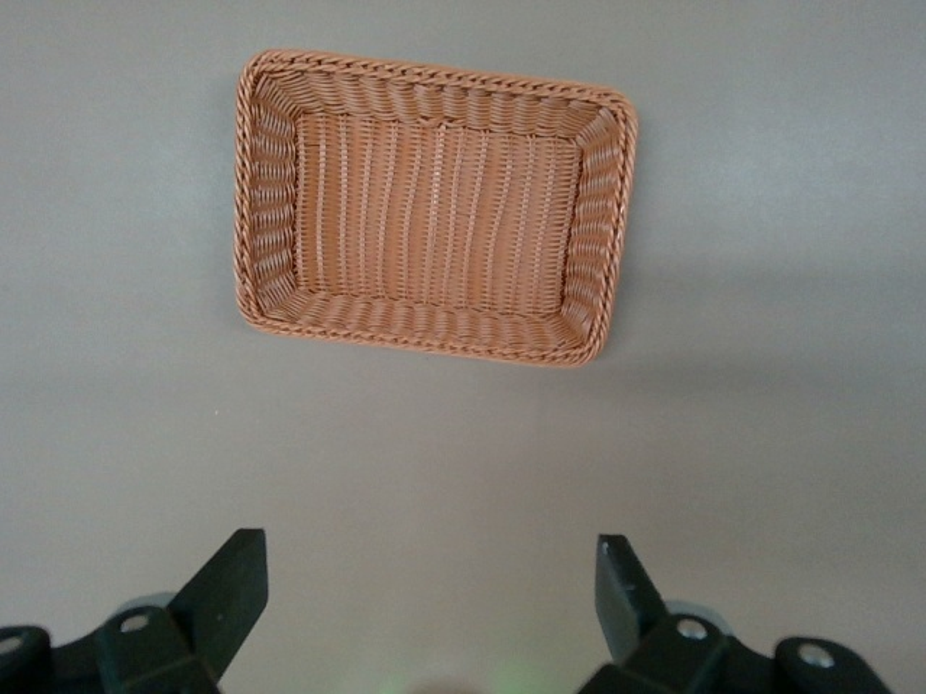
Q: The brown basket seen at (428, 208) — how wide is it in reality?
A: 24.4 centimetres
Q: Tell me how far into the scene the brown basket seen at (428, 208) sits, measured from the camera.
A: 54.9 centimetres
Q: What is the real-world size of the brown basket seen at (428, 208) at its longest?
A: 34.3 centimetres
